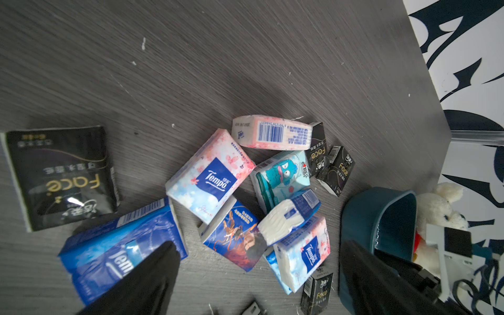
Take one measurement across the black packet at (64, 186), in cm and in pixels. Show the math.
Real span ≈ 6.1 cm
Edges: (51, 128), (73, 221)
Span in the image = √((73 - 51)² + (221 - 128)²) = 96 px
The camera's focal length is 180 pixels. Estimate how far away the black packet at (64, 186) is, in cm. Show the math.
Distance = focal length · real span / span in the image = 180 · 6.1 / 96 = 11.4 cm
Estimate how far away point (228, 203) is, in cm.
18.2
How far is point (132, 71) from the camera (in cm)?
14.8
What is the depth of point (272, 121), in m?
0.17
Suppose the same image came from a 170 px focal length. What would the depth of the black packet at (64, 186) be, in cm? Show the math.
Distance = focal length · real span / span in the image = 170 · 6.1 / 96 = 10.8 cm
